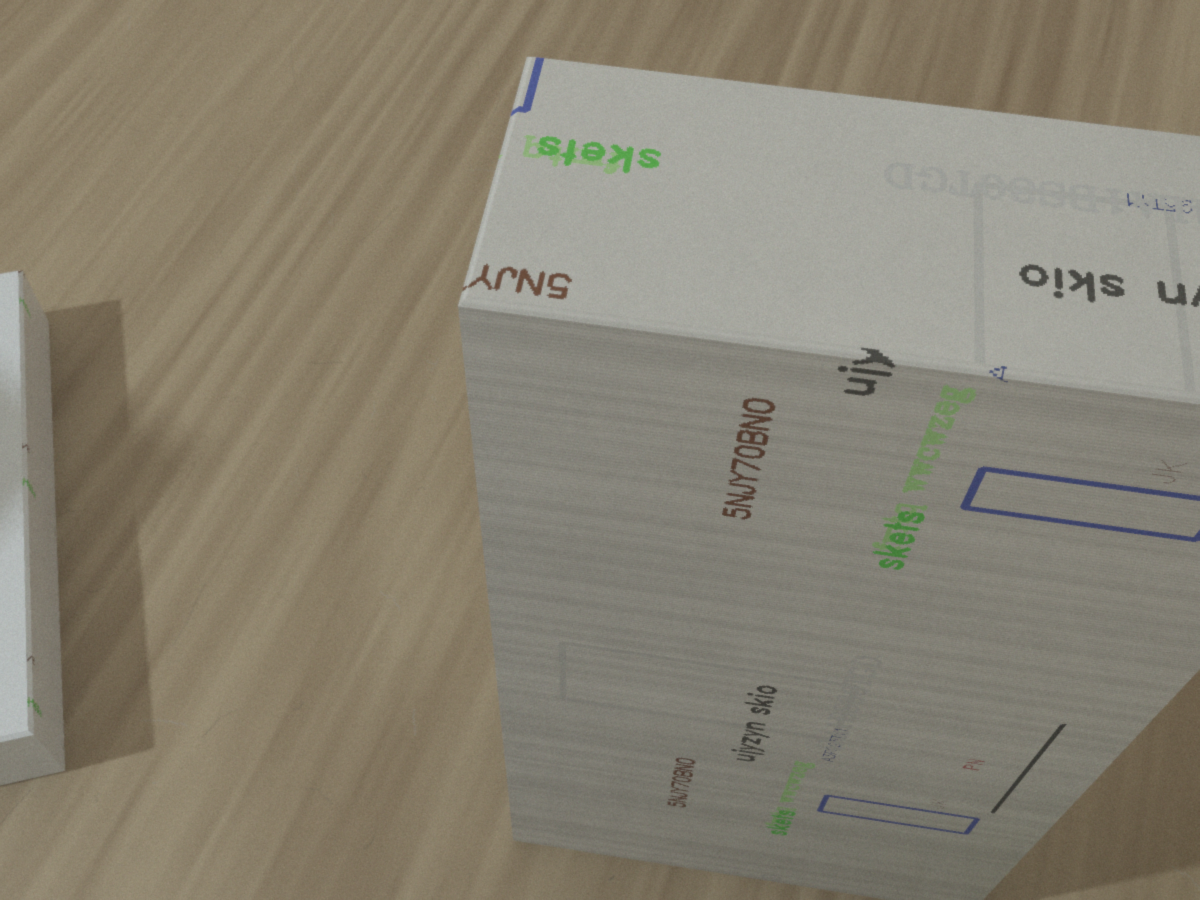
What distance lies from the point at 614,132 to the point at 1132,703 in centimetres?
10.1

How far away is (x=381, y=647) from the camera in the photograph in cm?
28.5

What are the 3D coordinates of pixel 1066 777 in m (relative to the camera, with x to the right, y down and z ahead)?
(0.069, 0.048, 0.196)

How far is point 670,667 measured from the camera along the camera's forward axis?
0.186 m

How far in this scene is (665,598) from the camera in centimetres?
16.9

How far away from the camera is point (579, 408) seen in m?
0.138

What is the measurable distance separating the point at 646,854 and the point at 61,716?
0.123 m

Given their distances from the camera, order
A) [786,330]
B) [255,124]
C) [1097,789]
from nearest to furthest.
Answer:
[786,330] → [1097,789] → [255,124]

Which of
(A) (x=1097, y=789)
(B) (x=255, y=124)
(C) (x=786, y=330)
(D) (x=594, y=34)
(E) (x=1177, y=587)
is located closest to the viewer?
(C) (x=786, y=330)

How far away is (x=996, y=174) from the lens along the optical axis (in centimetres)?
13.7

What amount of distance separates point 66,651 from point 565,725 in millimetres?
131

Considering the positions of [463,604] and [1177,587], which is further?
[463,604]

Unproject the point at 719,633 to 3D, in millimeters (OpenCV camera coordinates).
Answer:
(16, 24, 175)

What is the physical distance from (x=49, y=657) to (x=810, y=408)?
0.655ft

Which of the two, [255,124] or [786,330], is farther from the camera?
[255,124]

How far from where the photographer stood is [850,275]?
5.09 inches

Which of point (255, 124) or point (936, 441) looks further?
point (255, 124)

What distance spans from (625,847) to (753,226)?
6.19 inches

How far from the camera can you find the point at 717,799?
226 mm

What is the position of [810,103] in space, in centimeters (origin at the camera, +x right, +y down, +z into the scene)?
(2.3, -3.7, 14.3)

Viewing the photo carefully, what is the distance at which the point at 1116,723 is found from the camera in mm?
179

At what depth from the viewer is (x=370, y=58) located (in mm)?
390

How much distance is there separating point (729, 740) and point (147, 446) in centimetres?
17.3
